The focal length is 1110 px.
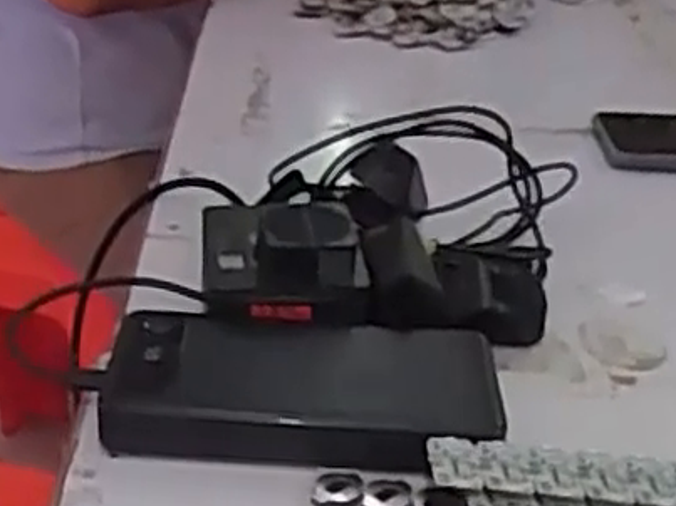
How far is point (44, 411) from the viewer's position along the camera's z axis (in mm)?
1684

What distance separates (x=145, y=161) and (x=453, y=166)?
0.571 meters

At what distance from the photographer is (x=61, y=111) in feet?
3.542

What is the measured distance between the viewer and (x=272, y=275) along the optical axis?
1.574 ft

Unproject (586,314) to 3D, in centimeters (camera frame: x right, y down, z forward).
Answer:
(12.5, 3.1, 56.6)

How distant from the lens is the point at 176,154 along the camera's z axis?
0.780m

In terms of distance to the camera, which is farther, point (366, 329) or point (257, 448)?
point (366, 329)

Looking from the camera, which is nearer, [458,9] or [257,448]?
[257,448]

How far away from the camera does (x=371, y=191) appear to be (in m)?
0.583

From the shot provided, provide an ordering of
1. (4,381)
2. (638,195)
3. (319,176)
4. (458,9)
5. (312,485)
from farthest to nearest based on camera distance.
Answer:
(4,381) > (458,9) > (638,195) > (319,176) > (312,485)

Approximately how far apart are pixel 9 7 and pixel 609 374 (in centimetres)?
73.4

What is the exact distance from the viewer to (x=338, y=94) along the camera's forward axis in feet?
3.163

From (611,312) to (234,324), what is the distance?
20.5 cm

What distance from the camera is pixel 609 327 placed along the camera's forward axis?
55.9 centimetres

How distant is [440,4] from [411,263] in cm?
54.0

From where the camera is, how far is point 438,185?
1.922ft

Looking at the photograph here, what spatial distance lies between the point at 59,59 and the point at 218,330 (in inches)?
25.45

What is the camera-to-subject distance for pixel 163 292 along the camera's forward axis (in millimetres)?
479

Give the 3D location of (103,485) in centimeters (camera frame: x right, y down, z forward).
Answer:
(-8.8, 8.7, 41.3)

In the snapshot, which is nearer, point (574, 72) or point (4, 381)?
point (574, 72)

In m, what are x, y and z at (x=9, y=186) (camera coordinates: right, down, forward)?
(-0.349, -0.070, 1.164)

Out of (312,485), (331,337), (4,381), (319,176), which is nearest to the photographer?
(312,485)

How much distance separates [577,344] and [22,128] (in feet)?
2.416
